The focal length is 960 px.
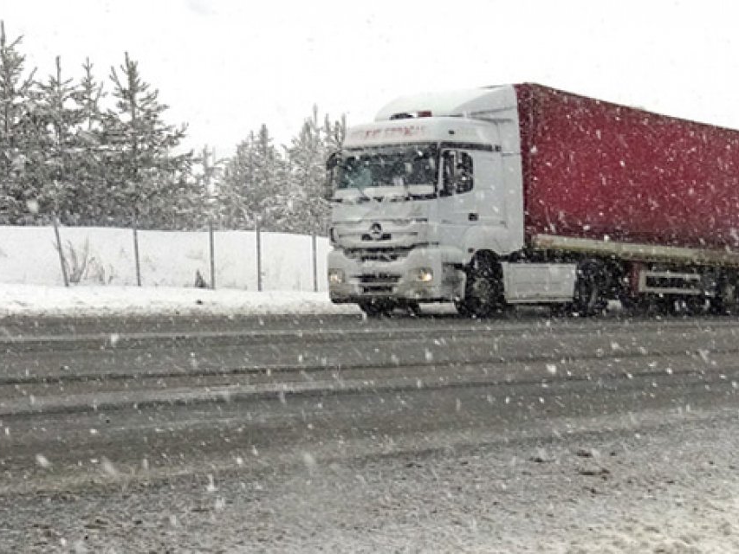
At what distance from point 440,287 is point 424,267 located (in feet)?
1.43

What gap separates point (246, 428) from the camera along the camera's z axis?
19.4ft

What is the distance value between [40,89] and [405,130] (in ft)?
94.1

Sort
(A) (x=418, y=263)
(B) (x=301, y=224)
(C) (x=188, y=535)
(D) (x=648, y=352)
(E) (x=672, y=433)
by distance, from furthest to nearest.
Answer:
1. (B) (x=301, y=224)
2. (A) (x=418, y=263)
3. (D) (x=648, y=352)
4. (E) (x=672, y=433)
5. (C) (x=188, y=535)

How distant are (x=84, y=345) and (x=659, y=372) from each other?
5.92m

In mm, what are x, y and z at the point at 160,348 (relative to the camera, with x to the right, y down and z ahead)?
(-2235, 765, 10188)

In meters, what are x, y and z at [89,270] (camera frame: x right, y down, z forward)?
(-7.16, -0.17, 24.29)

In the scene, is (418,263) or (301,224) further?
(301,224)

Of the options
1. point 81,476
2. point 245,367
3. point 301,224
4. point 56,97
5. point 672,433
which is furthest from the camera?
point 301,224

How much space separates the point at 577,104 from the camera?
17.1 meters

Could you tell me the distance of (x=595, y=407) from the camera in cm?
710

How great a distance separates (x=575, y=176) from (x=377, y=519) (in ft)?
45.7

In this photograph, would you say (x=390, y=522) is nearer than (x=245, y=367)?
Yes

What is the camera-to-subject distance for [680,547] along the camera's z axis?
3671 millimetres

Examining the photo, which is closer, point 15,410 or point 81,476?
point 81,476

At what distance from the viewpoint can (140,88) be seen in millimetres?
42893

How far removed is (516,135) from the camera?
16376mm

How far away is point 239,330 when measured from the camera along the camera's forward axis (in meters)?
12.5

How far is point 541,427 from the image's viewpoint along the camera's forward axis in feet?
20.4

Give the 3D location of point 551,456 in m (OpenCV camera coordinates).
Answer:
(1.01, 1.00, 5.34)

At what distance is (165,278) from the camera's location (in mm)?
25236

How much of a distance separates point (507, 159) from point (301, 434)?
1124 cm

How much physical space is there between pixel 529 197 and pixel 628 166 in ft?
9.21
